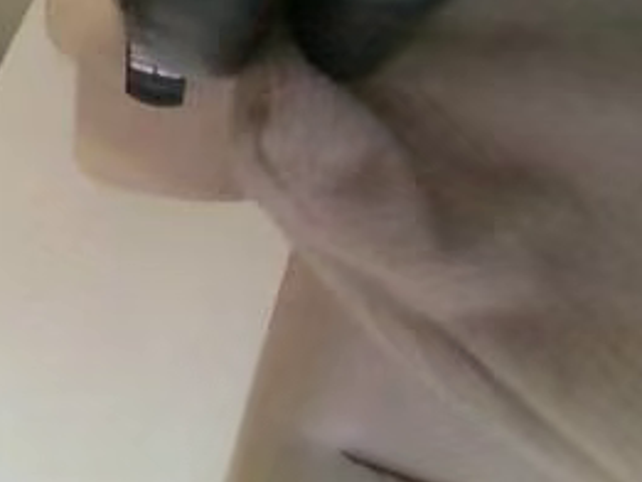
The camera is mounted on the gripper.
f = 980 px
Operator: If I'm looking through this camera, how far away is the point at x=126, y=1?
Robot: The point at x=126, y=1 sits about 77 millimetres away.
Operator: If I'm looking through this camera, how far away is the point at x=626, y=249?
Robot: The point at x=626, y=249 sits about 100 millimetres away.
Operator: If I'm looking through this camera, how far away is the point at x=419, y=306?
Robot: The point at x=419, y=306 sits about 101 millimetres away.
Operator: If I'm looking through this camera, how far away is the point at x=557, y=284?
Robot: The point at x=557, y=284 sits about 100 millimetres away.
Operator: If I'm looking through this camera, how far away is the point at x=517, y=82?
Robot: The point at x=517, y=82 sits about 102 millimetres away.
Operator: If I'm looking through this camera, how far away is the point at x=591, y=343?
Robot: The point at x=591, y=343 sits about 108 millimetres away.
